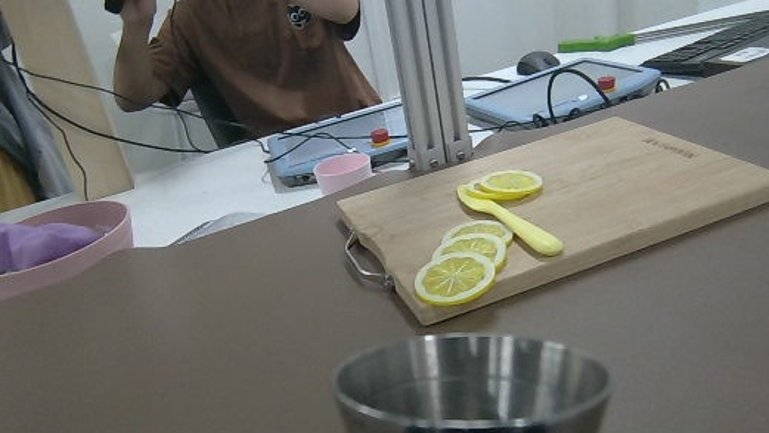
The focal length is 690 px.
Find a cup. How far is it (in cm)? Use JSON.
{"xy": [337, 173], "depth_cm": 91.1}
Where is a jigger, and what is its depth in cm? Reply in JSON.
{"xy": [471, 429], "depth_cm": 11.0}
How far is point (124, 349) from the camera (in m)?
0.53
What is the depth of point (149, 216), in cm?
109.1
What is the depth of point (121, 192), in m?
1.22
